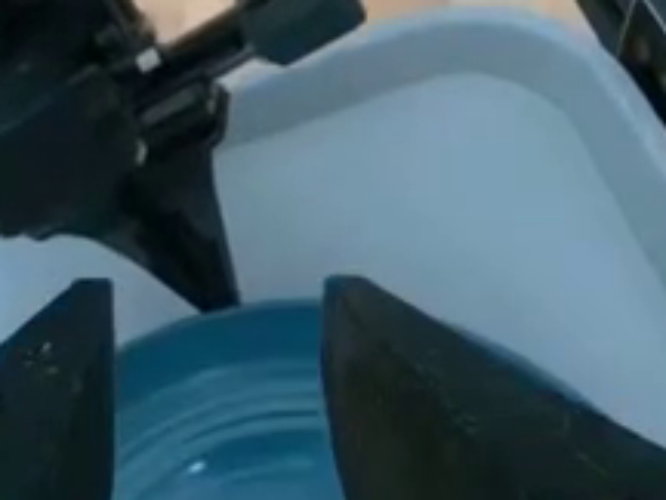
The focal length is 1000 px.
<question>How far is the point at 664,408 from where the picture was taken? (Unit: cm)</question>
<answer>35.0 centimetres.</answer>
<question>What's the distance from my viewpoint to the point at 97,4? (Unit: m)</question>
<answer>0.262 metres.</answer>
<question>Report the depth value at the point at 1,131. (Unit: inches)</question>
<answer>9.5 inches.</answer>
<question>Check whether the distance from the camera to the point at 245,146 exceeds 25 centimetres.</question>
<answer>Yes.</answer>
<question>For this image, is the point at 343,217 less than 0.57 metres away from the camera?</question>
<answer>Yes.</answer>
